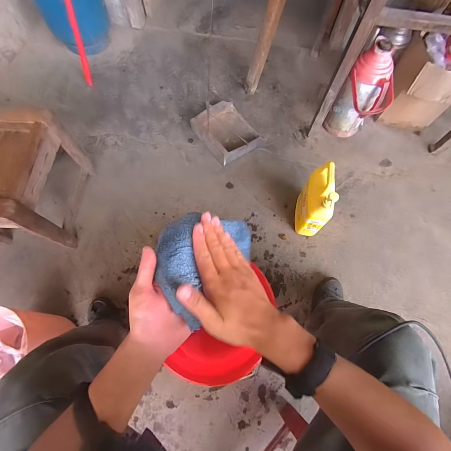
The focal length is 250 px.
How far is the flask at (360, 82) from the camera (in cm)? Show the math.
Edge pixels: (389, 40), (339, 138)
Physical size ≈ 43.2 cm
Size in the image = √((389 - 339)² + (138 - 40)²) = 110 px
Distance = focal length · physical size / size in the image = 250 · 43.2 / 110 = 98.2 cm
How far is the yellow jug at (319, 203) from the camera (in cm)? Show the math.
Edge pixels: (331, 161), (304, 236)
Physical size ≈ 27.4 cm
Size in the image = √((331 - 304)² + (236 - 161)²) = 80 px
Distance = focal length · physical size / size in the image = 250 · 27.4 / 80 = 85.6 cm
